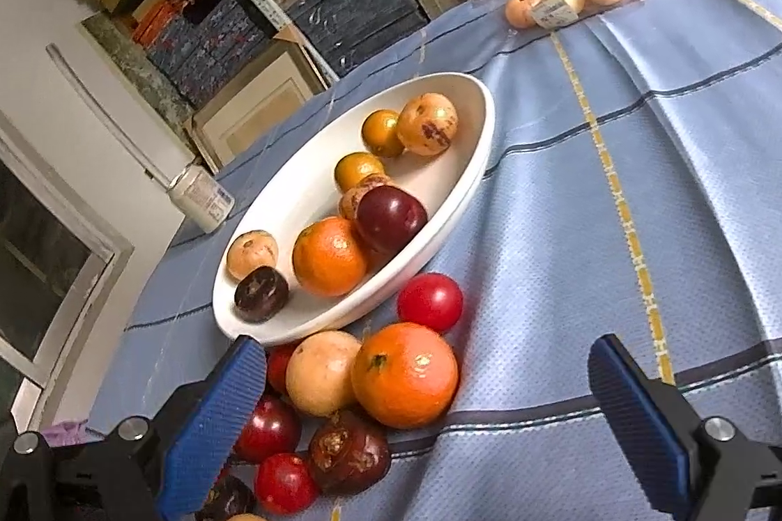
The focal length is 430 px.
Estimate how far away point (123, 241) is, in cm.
126.8
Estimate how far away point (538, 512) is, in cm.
12.2
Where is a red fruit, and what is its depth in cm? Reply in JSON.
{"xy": [283, 484], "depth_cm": 16.4}
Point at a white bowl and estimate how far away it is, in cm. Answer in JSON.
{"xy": [302, 191], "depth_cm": 39.5}
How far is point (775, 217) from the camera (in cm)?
13.3
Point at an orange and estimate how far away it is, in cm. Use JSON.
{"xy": [406, 370], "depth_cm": 16.0}
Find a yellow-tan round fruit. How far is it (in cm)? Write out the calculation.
Position in the image: (430, 122)
Opposite edges: (415, 152), (440, 94)
Span in pixels = sqrt((440 - 415)^2 + (152 - 94)^2) = 63 px
Actual span ≈ 4.5 cm
Depth = focal length * actual span / span in pixels = 430 * 4.5 / 63 = 30.7 cm
